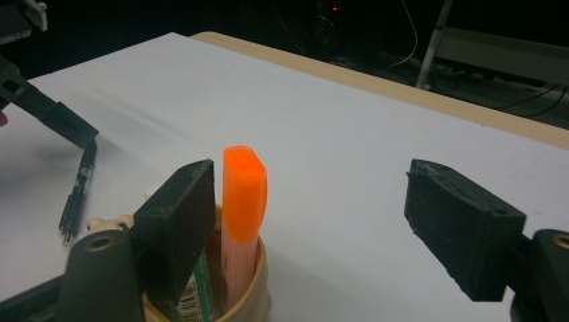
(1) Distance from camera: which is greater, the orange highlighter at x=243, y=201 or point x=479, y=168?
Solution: point x=479, y=168
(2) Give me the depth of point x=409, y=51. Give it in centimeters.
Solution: 147.6
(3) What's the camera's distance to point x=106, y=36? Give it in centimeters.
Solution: 113.5
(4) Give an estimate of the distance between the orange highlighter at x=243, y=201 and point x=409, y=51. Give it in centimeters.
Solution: 160.8
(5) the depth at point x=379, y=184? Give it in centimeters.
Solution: 28.7
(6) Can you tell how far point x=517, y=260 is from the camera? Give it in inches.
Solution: 2.5
